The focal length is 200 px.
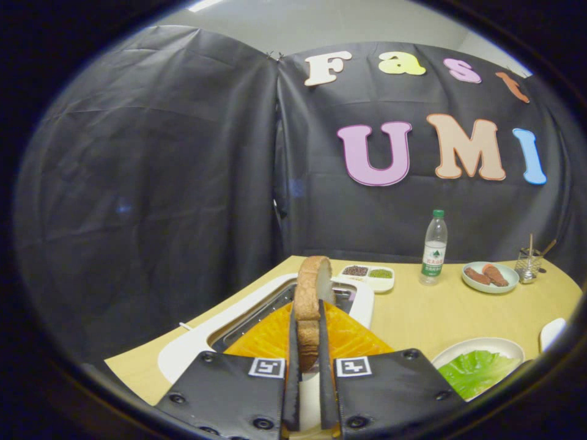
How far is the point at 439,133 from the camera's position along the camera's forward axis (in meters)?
0.608

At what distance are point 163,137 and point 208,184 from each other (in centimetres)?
25.5

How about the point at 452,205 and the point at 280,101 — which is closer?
the point at 452,205

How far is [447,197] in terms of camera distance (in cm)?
64.5

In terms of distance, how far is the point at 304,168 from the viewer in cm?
93.8

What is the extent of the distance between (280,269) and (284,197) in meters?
0.416

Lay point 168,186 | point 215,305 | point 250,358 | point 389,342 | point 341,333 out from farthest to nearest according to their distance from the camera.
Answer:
point 215,305 → point 168,186 → point 389,342 → point 341,333 → point 250,358

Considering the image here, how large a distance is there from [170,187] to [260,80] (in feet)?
2.618

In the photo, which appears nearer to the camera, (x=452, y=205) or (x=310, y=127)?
(x=452, y=205)

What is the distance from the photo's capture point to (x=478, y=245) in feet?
1.906

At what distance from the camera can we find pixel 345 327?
3.84 inches

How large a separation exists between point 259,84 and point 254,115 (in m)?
0.257

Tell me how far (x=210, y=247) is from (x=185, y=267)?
12.1 centimetres

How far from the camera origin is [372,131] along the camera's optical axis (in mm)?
773

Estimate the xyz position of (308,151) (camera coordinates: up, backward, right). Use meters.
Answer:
(0.384, -0.922, 0.067)

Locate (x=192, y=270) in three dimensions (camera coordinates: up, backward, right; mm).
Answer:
(-183, -579, -335)

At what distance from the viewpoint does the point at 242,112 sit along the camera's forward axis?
2.412ft

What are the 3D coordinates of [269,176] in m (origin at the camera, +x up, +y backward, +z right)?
(0.223, -0.873, -0.107)

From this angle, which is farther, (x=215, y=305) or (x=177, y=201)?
(x=215, y=305)

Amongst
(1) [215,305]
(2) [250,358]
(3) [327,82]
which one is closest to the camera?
(2) [250,358]

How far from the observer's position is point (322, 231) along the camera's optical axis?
0.920 meters

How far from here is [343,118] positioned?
828 mm

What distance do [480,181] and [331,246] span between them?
77.9cm
